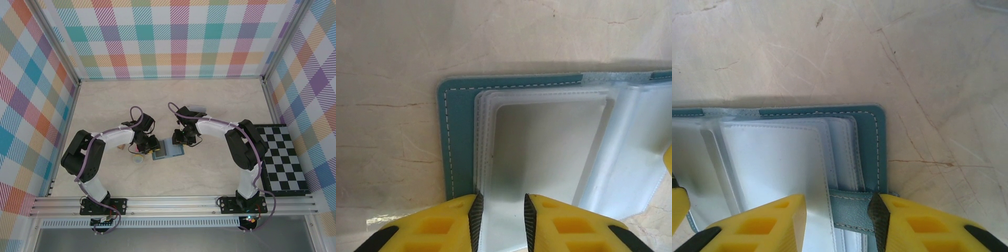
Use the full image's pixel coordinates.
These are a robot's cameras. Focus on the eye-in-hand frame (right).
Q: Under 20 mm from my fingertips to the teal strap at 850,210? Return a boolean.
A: true
